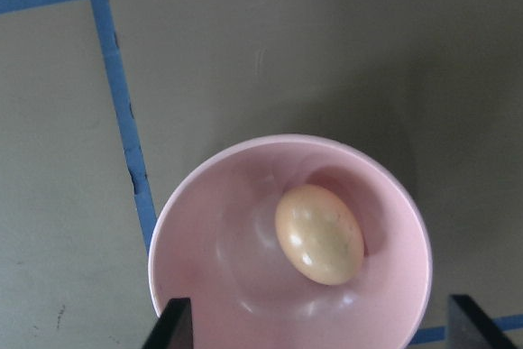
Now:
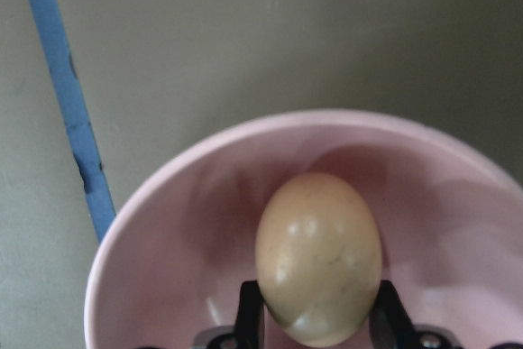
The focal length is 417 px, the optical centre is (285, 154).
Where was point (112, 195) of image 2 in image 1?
[152, 195]
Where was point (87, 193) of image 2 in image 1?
[136, 194]
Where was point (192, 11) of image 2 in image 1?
[209, 77]
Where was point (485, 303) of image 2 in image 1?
[392, 255]
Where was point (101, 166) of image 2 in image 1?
[146, 175]
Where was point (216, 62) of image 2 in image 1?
[224, 108]
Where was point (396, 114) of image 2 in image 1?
[337, 139]
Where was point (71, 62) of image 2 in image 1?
[130, 108]
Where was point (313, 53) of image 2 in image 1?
[284, 102]
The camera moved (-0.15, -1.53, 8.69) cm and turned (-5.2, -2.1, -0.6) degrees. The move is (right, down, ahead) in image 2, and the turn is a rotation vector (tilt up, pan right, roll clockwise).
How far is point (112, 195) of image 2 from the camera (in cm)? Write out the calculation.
In image 1: (152, 195)
Lens distortion: small
Without the rotation = (152, 195) rotated by (5.2, 2.1, 0.6) degrees = (169, 155)
Shift in x = 169 - 112 = 57 px
Pixels from centre = 169 - 285 = -116 px
Depth = (focal length × move right - pixels from centre × move ahead) / shift = (417 × (-0.15) - (-116) × 8.69) / 57 = (-62.55 - (-1008.04)) / 57 = 945.49 / 57 = 16.6 cm
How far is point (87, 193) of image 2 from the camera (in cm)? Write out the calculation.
In image 1: (136, 194)
Lens distortion: small
Without the rotation = (136, 194) rotated by (5.2, 2.1, 0.6) degrees = (153, 154)
Shift in x = 153 - 87 = 66 px
Pixels from centre = 153 - 285 = -132 px
Depth = (focal length × move right - pixels from centre × move ahead) / shift = (417 × (-0.15) - (-132) × 8.69) / 66 = (-62.55 - (-1147.08)) / 66 = 1084.53 / 66 = 16.4 cm
